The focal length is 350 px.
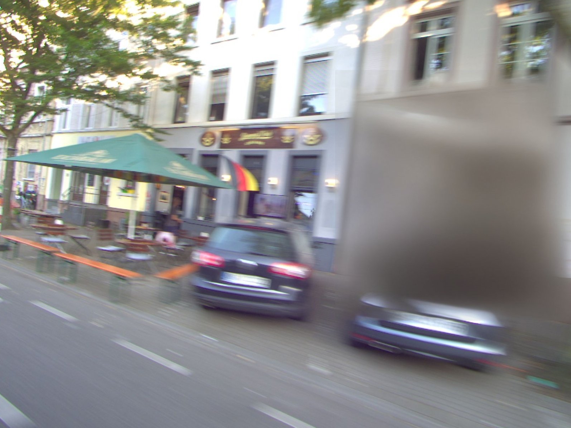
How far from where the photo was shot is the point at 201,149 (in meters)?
14.1

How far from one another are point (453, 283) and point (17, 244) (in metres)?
10.4

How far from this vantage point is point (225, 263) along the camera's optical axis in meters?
4.73

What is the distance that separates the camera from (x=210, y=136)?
45.6ft

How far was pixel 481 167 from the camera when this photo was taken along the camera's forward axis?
8912mm

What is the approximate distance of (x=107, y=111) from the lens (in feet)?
58.6

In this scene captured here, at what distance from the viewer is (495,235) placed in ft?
28.4

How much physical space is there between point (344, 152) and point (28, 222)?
11741mm

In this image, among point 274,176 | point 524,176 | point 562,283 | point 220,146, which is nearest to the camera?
point 562,283

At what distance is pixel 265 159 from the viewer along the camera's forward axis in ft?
41.5

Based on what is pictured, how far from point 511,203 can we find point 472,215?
91 cm

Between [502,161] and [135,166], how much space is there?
901 cm

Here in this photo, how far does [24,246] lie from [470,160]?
460 inches

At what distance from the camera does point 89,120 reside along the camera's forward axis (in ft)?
62.7

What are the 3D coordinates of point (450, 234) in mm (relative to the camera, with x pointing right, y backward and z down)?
(4318, -9165, 521)

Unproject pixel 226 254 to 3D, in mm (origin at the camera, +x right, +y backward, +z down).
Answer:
(-809, -4796, 532)

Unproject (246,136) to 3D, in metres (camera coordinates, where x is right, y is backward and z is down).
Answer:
(-1.43, -12.93, -2.72)

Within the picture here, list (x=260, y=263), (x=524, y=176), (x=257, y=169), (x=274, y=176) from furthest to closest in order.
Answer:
1. (x=257, y=169)
2. (x=274, y=176)
3. (x=524, y=176)
4. (x=260, y=263)

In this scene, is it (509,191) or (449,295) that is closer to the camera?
(449,295)

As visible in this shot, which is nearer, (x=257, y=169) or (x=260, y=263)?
(x=260, y=263)

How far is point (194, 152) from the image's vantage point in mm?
14329

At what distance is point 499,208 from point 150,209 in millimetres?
13148

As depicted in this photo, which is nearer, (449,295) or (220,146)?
(449,295)
